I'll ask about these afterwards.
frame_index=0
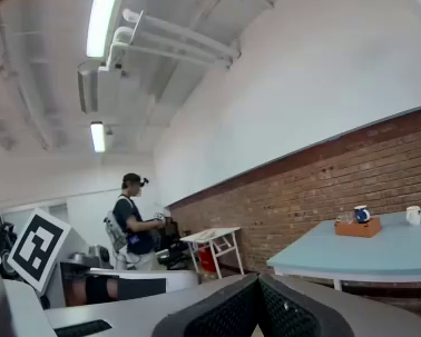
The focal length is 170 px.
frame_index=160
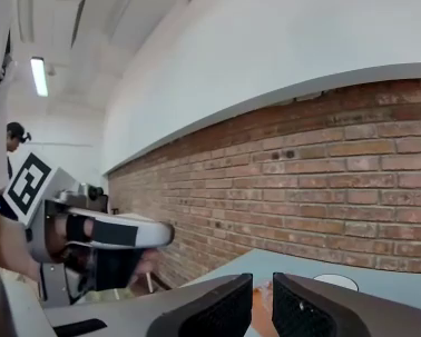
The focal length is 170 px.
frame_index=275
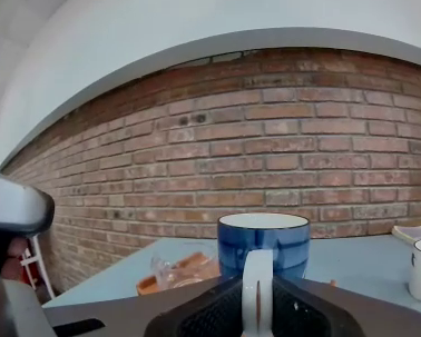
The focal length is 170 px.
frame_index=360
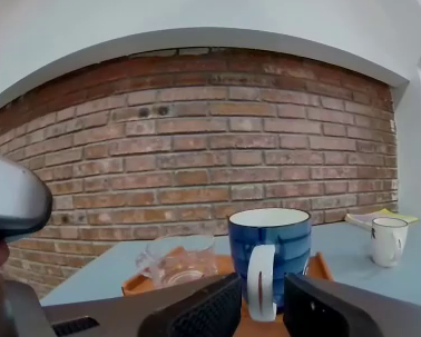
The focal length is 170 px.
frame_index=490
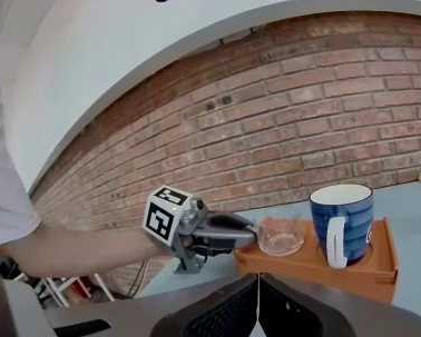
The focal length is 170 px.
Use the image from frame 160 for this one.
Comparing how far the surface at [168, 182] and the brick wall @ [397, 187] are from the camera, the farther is the surface at [168, 182].
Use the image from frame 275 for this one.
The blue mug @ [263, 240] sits 0.10 m from the camera.
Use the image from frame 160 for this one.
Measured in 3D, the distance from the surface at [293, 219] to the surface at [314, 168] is 0.23 m.
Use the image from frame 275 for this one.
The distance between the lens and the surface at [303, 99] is 0.49 m.
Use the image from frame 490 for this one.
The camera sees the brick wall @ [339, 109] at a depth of 0.45 m.
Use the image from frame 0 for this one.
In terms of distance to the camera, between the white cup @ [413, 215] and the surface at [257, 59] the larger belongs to the surface at [257, 59].
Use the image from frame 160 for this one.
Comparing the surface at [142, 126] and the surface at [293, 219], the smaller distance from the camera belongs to the surface at [293, 219].
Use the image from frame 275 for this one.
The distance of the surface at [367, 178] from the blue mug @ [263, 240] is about 0.55 m.
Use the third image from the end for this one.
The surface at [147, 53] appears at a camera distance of 0.57 m.
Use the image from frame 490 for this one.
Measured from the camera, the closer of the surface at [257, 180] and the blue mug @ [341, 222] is the blue mug @ [341, 222].
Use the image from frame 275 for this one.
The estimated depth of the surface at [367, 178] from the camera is 0.39 m.
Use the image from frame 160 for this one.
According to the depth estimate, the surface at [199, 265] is 1.07 m from the camera.
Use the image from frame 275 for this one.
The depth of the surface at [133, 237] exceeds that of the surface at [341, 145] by 0.29 m.
